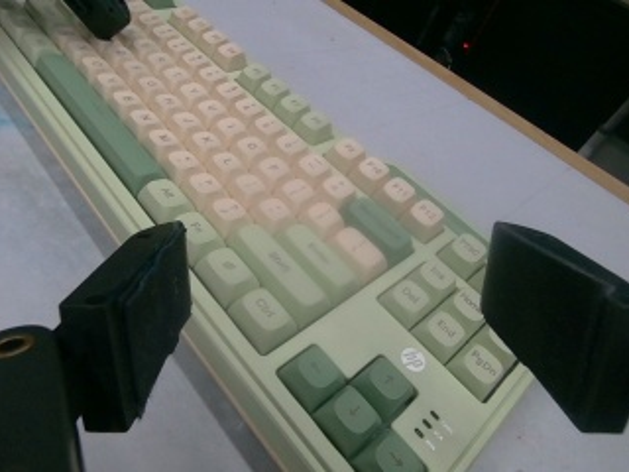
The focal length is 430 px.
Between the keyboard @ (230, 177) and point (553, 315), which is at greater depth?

The keyboard @ (230, 177).

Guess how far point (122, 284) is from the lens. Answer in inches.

2.7 in.

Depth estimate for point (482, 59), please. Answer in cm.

180.2 cm.

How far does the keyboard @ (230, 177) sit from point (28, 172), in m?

0.103 m.

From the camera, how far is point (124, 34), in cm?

27.0 cm.

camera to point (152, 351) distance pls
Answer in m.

0.075 m.

